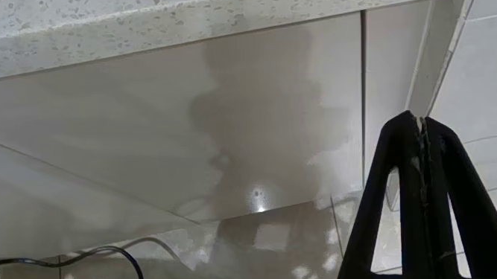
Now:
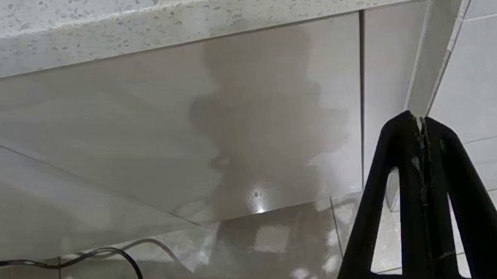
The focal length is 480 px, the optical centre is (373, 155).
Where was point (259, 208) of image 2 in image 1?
[259, 207]
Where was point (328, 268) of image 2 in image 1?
[328, 266]
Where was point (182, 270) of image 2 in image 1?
[183, 268]
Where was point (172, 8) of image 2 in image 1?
[173, 8]
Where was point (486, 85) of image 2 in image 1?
[487, 85]
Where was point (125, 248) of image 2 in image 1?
[125, 247]
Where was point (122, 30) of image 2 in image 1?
[123, 29]
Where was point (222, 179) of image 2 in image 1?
[222, 178]
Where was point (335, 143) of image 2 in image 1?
[336, 143]
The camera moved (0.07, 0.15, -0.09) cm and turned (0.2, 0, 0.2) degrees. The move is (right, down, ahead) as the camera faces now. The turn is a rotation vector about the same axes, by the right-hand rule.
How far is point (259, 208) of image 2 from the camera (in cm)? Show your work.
Same point in image 1: (259, 207)
Lens distortion: small
Corrected for the turn = (259, 207) rotated by (-0.2, 0, -0.2) degrees = (259, 209)
Disparity in y = 209 - 208 = 1 px, too small to triangulate
Depth by eye ≈ 104.4 cm
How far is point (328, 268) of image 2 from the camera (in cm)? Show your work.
Same point in image 1: (328, 266)
Lens distortion: small
Corrected for the turn = (328, 266) rotated by (-0.2, 0, -0.2) degrees = (328, 268)
Disparity in x = 328 - 328 = 0 px, too small to triangulate
Depth by eye ≈ 109.9 cm
